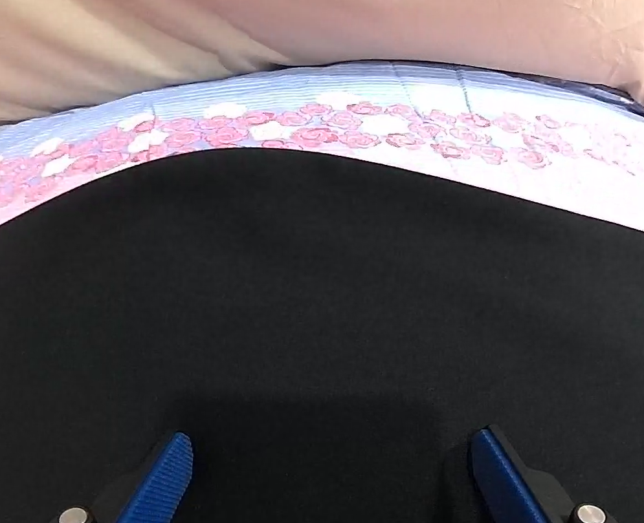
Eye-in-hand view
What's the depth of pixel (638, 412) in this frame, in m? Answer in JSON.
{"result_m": 0.107}
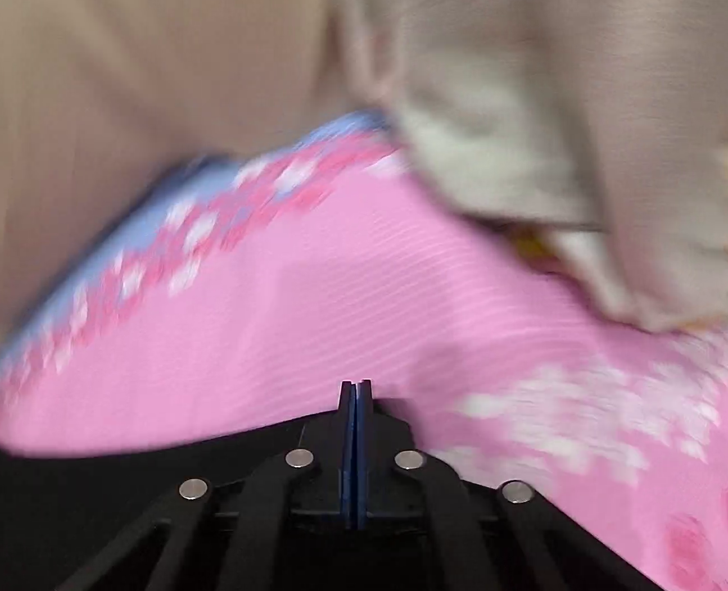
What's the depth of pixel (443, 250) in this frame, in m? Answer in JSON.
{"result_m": 0.206}
